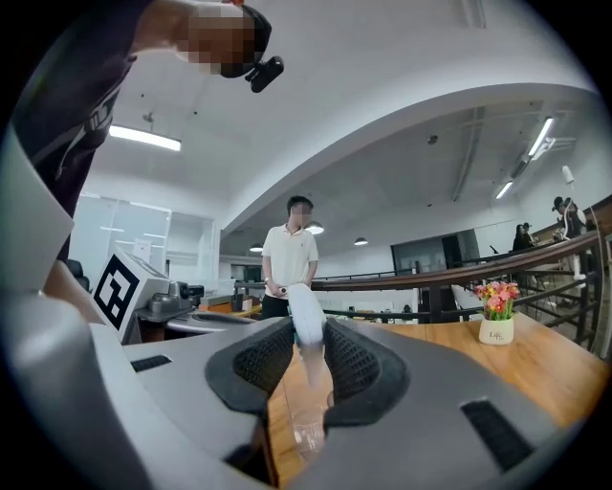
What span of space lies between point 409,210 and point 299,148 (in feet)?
18.28

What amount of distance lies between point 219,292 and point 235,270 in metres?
5.18

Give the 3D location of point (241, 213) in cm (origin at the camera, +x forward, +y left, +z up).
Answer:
(244.2, 119.8, 56.3)

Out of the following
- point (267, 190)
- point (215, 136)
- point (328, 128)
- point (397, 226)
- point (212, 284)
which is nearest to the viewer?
point (328, 128)

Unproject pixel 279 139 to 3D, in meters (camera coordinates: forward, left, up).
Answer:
(1.898, 0.432, 1.609)

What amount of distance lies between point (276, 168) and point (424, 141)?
321.1 cm

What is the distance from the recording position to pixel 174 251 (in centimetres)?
247.0

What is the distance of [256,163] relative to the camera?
7.603 ft

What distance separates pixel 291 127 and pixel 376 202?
4.23m

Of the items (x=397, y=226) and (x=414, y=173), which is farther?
(x=397, y=226)

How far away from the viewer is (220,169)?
10.110 ft

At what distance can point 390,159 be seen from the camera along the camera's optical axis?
2950 millimetres

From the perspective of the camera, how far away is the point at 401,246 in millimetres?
5849

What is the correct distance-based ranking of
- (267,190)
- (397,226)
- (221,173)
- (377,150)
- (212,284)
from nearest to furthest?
(212,284) < (267,190) < (377,150) < (221,173) < (397,226)

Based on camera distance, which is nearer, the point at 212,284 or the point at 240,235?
the point at 212,284

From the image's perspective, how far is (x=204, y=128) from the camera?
6.549 feet

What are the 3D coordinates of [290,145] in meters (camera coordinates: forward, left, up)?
(1.660, 0.233, 1.286)

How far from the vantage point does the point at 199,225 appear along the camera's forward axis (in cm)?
289.1

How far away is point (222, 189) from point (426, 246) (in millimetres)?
7540

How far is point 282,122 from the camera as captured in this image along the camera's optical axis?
1.94 metres

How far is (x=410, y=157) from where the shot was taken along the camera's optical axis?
2788 mm

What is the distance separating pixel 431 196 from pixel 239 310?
21.494 ft

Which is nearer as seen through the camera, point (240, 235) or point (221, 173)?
point (221, 173)
